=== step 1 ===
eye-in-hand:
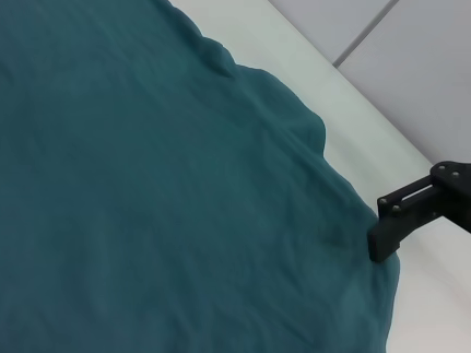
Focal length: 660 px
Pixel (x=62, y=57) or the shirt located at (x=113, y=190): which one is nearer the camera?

the shirt located at (x=113, y=190)

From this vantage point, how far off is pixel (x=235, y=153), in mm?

approximately 485mm

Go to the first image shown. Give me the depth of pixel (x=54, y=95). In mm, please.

approximately 393mm

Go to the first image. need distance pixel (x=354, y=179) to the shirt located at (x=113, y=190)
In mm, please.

approximately 301mm

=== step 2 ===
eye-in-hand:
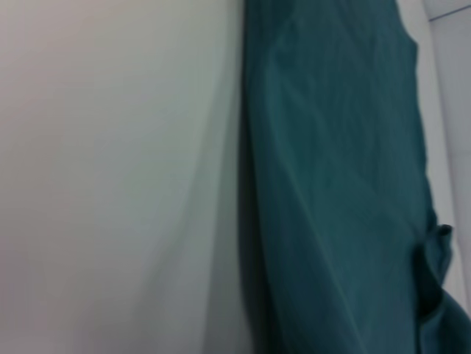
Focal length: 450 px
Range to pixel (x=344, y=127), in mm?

approximately 389mm

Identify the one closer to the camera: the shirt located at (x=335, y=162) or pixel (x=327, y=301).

pixel (x=327, y=301)

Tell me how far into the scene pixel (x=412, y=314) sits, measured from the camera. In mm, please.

approximately 459mm

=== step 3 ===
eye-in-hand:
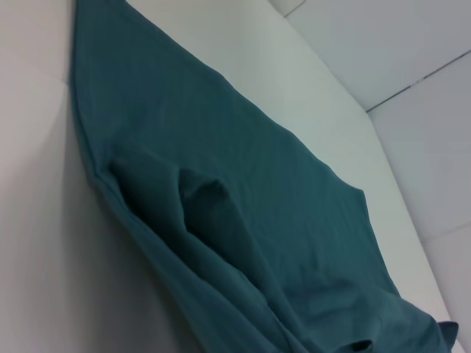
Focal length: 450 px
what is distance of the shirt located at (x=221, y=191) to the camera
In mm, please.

approximately 350mm

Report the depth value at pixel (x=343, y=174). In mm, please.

approximately 712mm

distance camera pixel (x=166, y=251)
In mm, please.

approximately 275mm

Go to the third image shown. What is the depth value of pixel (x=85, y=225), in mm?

approximately 254mm

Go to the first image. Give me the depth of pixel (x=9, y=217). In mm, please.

approximately 305mm

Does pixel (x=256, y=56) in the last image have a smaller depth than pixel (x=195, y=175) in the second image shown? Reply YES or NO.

NO

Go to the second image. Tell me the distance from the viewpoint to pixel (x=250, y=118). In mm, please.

approximately 236mm

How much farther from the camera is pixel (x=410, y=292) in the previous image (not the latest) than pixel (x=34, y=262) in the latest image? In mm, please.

247mm

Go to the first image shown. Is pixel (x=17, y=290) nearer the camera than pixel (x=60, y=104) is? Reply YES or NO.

YES

